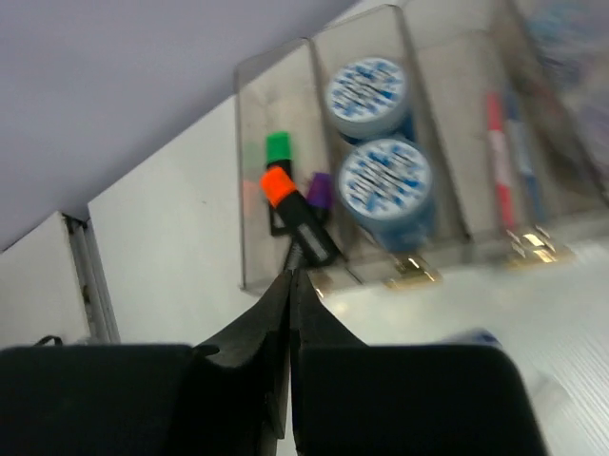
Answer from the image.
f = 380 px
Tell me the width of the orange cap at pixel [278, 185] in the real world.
2.5cm.
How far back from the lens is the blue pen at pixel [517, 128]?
29.6cm.
